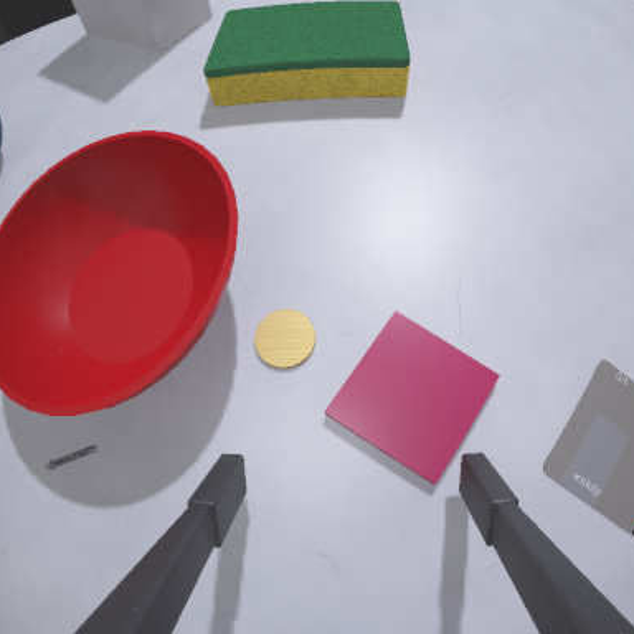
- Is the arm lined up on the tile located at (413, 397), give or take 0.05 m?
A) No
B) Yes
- B
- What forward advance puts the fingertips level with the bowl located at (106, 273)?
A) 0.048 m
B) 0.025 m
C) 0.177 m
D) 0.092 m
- A
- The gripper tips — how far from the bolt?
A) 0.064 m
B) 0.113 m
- B
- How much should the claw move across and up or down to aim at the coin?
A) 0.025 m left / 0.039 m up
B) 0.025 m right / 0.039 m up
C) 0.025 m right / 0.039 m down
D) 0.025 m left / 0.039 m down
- A
